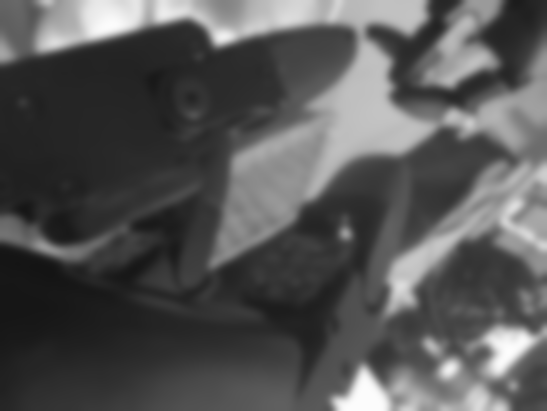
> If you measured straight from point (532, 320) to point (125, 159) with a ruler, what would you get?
Roughly 173.4 inches.
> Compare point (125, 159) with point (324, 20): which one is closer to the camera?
Going with point (125, 159).
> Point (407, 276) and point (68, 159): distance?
It comes to 44.1 inches.
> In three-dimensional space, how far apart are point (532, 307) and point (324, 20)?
Around 162.6 inches.
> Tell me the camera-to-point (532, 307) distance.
I'd estimate 151.8 inches.
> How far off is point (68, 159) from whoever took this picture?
Its depth is about 2.8 inches.
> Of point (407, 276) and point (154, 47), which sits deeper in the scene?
I'd go with point (407, 276).
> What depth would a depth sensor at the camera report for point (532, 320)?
Estimated at 152.6 inches.
